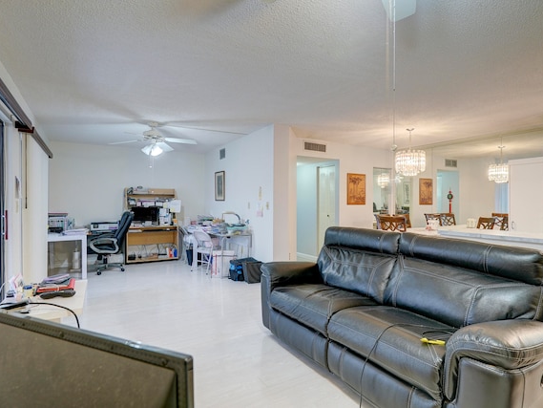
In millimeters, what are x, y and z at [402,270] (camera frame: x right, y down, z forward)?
(1004, 512, 2335)

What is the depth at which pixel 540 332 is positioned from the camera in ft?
4.51

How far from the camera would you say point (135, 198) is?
260 inches

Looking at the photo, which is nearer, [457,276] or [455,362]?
[455,362]

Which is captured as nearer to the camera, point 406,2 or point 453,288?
point 406,2

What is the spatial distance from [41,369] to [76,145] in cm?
677

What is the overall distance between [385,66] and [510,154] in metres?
4.68

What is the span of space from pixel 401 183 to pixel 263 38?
5.38m

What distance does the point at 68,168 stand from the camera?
613 centimetres

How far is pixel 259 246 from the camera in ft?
16.6

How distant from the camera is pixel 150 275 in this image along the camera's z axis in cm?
517

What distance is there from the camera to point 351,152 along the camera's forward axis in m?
6.09

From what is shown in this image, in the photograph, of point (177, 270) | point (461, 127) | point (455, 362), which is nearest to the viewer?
point (455, 362)

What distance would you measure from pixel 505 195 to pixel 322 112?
4091mm

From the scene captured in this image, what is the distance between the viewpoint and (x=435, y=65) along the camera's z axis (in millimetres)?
2542

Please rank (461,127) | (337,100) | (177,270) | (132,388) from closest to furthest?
(132,388) → (337,100) → (461,127) → (177,270)

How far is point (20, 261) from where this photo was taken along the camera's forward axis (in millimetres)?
3091

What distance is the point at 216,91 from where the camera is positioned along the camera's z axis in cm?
326

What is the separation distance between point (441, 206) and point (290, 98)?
4781 millimetres

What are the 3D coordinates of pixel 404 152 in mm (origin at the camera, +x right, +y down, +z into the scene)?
(1969, -764, 4515)

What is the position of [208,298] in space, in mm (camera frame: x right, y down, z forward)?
(-787, 1187, 3907)

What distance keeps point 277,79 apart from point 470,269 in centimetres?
224

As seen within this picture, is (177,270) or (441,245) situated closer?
(441,245)
